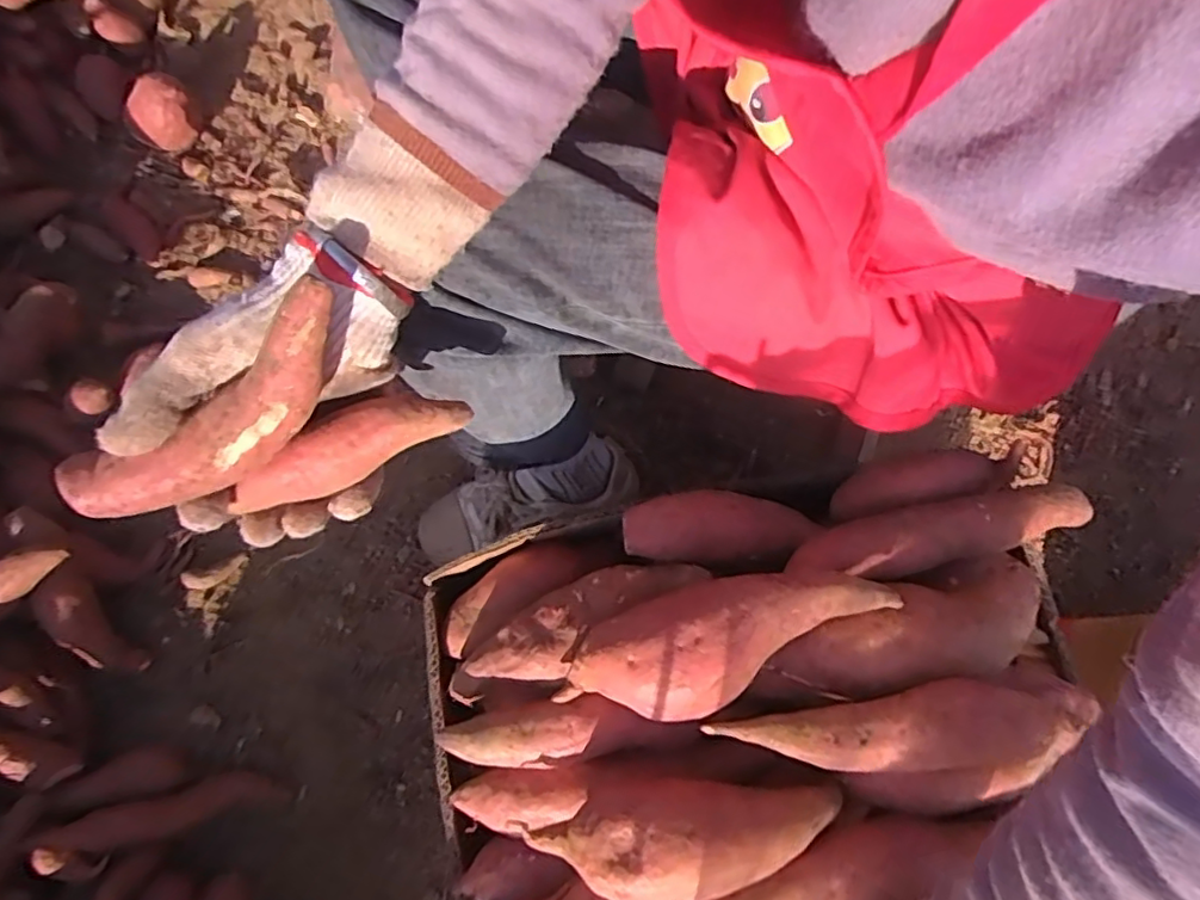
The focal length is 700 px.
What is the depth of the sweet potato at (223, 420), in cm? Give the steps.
Edges: (66, 504), (332, 299)
Physical size ≈ 15.4 cm
Size in pixels = sqrt((332 - 66)^2 + (504 - 299)^2) = 336 px
Distance = focal length * physical size / size in pixels = 700 * 15.4 / 336 = 32.1 cm
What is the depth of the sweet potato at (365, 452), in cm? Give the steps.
Edges: (234, 513), (448, 401)
Physical size ≈ 12.4 cm
Size in pixels = sqrt((448 - 234)^2 + (513 - 401)^2) = 242 px
Distance = focal length * physical size / size in pixels = 700 * 12.4 / 242 = 35.9 cm
